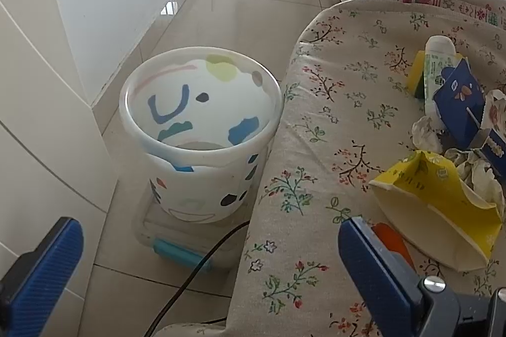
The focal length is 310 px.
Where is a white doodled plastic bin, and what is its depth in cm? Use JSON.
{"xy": [201, 112], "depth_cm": 48.3}
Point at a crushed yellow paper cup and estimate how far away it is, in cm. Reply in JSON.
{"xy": [423, 197], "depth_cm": 20.8}
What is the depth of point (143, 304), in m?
0.46
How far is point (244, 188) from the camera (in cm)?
39.7
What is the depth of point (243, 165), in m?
0.34
